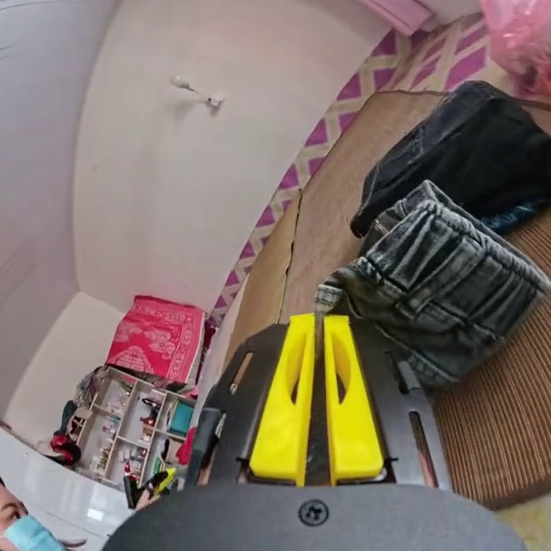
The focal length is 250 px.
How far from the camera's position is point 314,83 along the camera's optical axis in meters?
1.71

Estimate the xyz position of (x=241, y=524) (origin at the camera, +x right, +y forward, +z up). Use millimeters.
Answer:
(-10, 38, -51)

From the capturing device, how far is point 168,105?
77.40 inches

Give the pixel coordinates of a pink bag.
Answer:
(550, 7)

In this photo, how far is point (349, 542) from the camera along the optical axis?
0.03m

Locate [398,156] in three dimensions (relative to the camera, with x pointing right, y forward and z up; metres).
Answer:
(0.263, 0.505, 0.276)

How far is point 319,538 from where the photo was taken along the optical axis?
0.03 m

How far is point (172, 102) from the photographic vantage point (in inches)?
76.67

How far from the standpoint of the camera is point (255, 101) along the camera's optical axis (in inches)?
74.30

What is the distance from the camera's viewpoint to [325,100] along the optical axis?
178.2cm

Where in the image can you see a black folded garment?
[474, 144]

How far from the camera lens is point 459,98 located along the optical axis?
362mm
